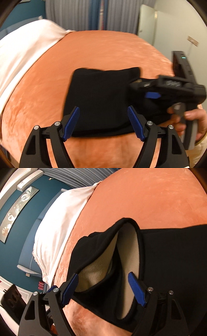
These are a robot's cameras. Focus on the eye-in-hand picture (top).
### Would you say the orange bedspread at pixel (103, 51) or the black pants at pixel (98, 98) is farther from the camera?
The orange bedspread.

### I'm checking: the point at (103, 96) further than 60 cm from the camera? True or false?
False.

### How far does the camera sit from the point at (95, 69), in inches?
About 13.6 in.

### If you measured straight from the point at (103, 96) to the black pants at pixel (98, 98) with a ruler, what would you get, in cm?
About 1.5 cm.

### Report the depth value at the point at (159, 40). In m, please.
About 1.448 m.

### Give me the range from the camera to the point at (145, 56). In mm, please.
About 524 mm.

